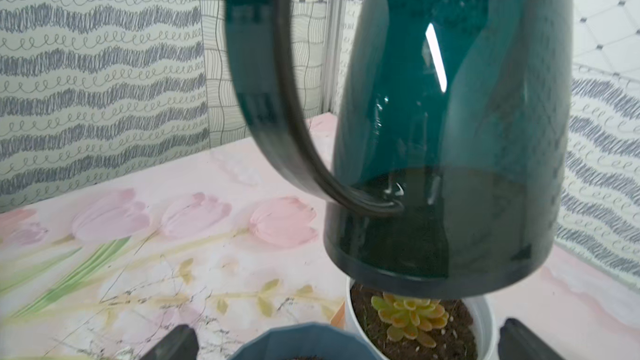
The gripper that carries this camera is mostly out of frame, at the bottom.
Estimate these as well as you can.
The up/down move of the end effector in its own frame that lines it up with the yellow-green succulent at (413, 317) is 14.3 cm down.
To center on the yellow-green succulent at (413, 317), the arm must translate right.
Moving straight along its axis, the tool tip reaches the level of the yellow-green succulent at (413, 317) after 12.0 cm.
